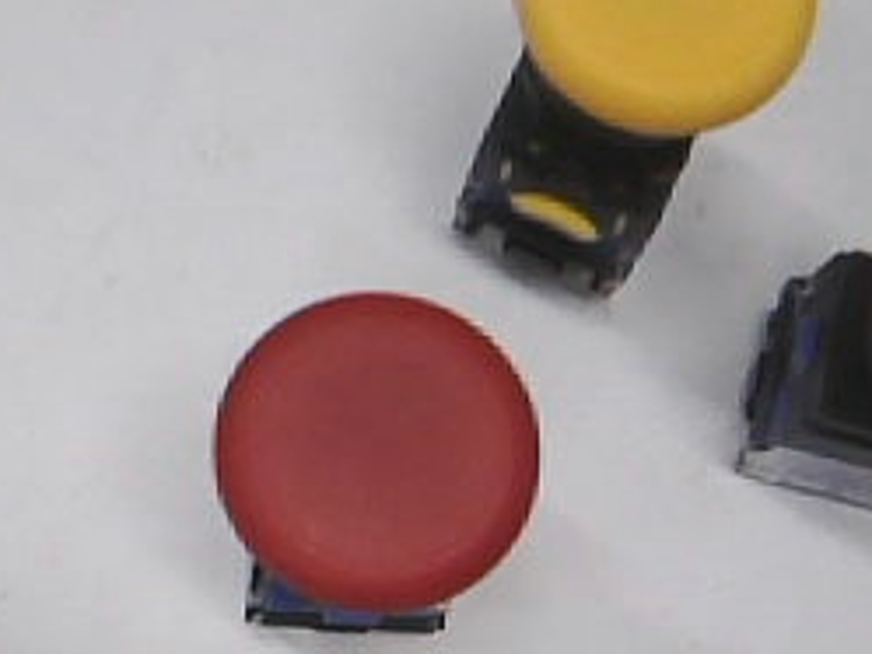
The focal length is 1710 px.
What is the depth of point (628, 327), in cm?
28.2
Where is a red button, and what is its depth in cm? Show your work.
Pixel: (372, 435)
Edges: (215, 452), (537, 452)
Span in the image = 537 - 215 = 322 px
Actual span ≈ 3.7 cm
Distance from the camera = focal length * actual span / span in the image = 1710 * 3.7 / 322 = 19.6 cm
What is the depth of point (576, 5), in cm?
20.9
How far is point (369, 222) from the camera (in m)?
0.279
